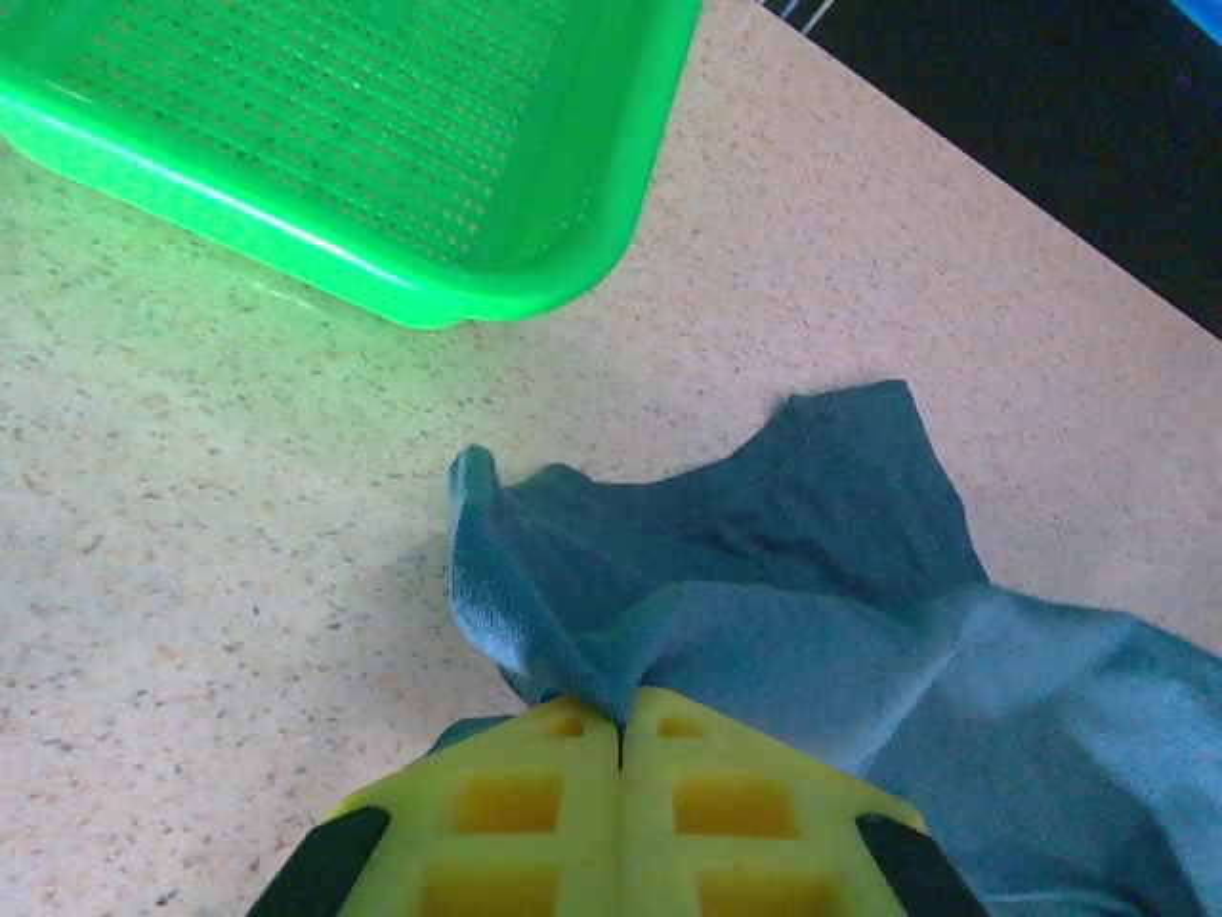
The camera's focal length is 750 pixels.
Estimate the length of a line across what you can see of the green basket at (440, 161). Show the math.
True span ~ 22.2 cm
Edge pixels: (41, 163), (652, 163)
Span in pixels = 652 - 41 = 611 px
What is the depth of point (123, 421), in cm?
27.0
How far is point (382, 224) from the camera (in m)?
0.330
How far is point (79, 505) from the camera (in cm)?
25.8
